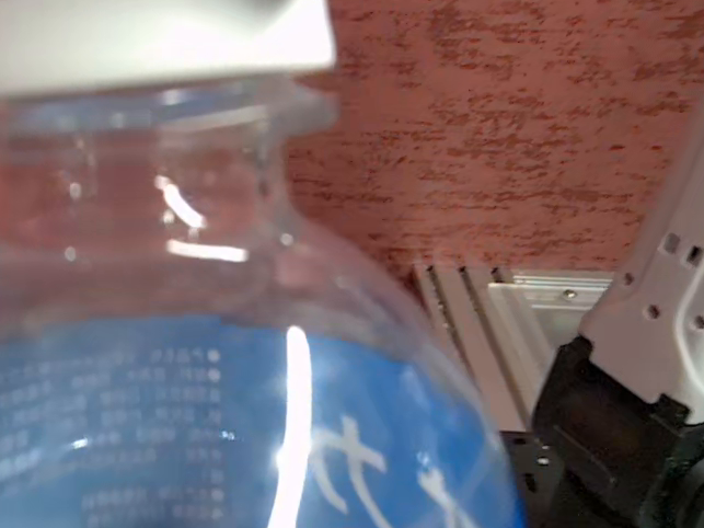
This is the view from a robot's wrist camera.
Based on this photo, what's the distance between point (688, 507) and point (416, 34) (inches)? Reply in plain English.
Straight-line distance, point (688, 507) to point (416, 34): 15.2 inches.
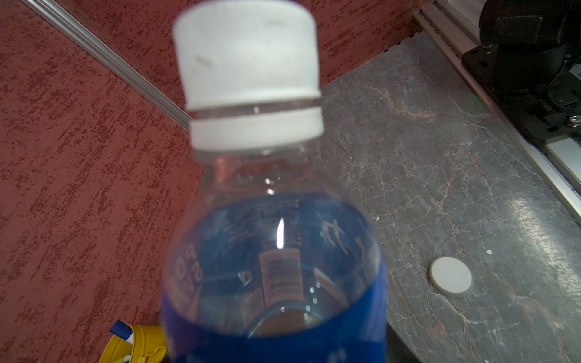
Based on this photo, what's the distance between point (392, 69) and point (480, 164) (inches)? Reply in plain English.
Straight-line distance, point (392, 69) to point (480, 164): 10.8 inches.
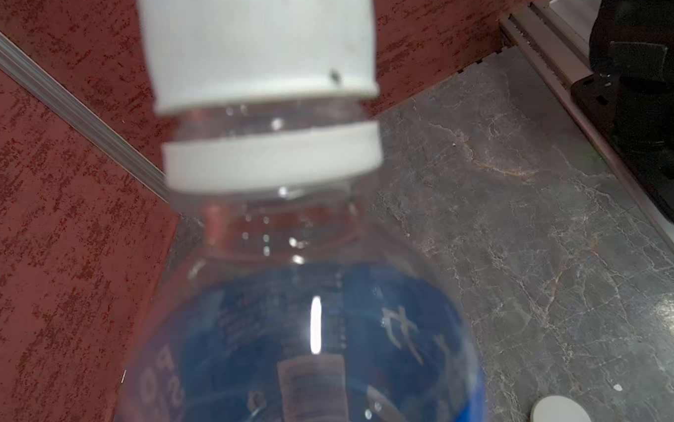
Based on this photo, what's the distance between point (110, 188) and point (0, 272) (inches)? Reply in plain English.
Straight-line distance, point (110, 188) to point (0, 272): 9.6 inches.
